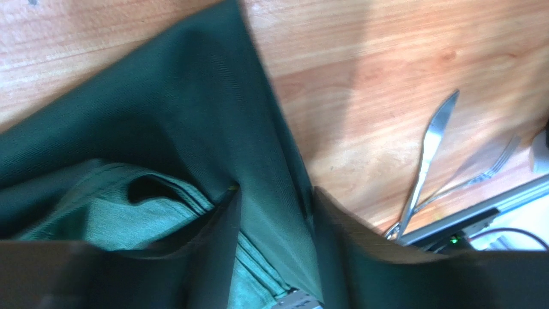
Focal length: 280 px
Operator: Give the depth of the knife near <428, 151> relative to the camera.
Robot: 0.206 meters
Operator: Give the depth of the spot at <190, 40> relative to the camera.
Robot: 0.087 meters
Operator: Give the depth of the spot at <88, 103> relative to the camera.
Robot: 0.088 meters
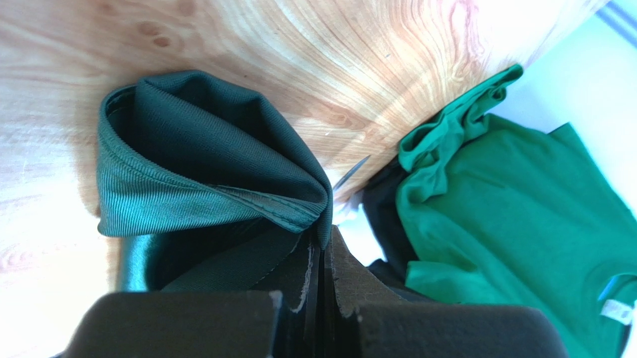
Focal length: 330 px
Operator: Give the depth of the napkin near <201, 171> relative to the camera.
Robot: 0.108 meters
Operator: Give the depth of the spot at <359, 166> relative to the camera.
Robot: 0.370 meters
Operator: Give the depth of the spot at <107, 167> relative to the camera.
Robot: 0.095 meters
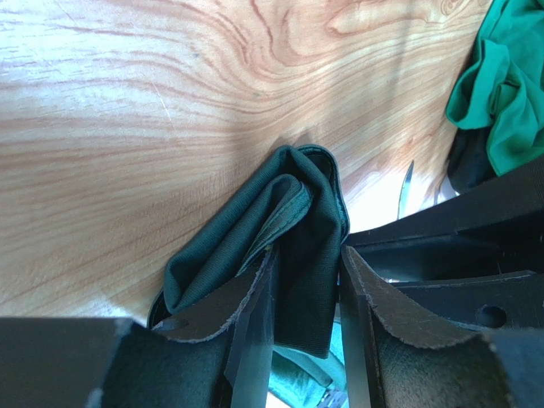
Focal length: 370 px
Operator: Give the depth of the napkin near <283, 212> relative to the camera.
Robot: 0.134 meters
Operator: Give the depth of the spot at <295, 75> relative to the camera.
Robot: 0.136 meters
Operator: Give the depth of the spot at <189, 26> relative to the camera.
Robot: 0.095 meters
